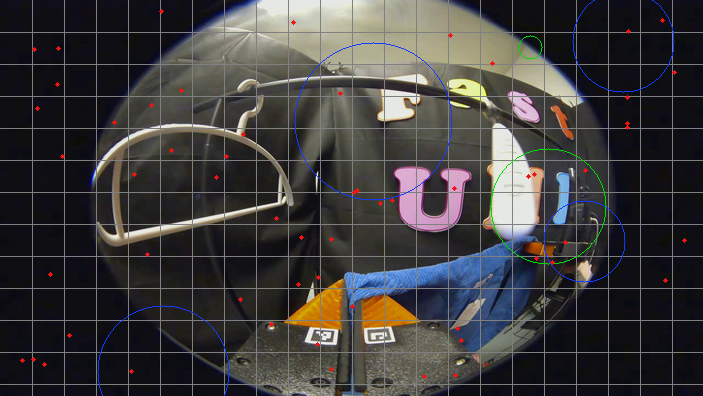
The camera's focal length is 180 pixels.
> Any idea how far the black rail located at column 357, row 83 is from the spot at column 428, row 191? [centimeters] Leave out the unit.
57.9
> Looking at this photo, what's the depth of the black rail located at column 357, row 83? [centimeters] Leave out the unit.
15.2
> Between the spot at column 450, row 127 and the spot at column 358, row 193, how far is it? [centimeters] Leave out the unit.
51.3
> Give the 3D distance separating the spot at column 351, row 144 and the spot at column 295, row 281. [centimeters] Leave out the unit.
71.8
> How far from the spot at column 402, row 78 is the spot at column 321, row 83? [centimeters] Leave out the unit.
76.9
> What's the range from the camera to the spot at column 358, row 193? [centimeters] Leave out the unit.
75.1
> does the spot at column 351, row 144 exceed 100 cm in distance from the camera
nope
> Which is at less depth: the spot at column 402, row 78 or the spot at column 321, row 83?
spot at column 321, row 83
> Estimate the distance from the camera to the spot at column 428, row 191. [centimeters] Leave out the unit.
63.9
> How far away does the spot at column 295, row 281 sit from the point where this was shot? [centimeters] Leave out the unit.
63.6
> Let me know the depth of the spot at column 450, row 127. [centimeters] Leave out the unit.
58.1
